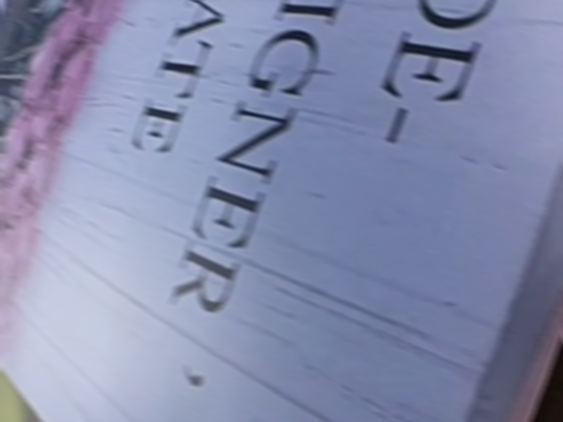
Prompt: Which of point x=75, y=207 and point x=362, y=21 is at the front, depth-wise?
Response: Point x=362, y=21.

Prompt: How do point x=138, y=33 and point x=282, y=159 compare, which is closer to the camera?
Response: Point x=282, y=159.

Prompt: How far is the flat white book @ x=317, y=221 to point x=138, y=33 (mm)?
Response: 85 millimetres.

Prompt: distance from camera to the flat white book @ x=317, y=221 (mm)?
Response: 102 millimetres.

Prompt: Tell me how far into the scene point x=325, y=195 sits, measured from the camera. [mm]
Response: 102 millimetres.

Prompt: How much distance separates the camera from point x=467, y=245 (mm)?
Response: 84 millimetres.

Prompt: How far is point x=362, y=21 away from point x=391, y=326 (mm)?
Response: 57 millimetres.

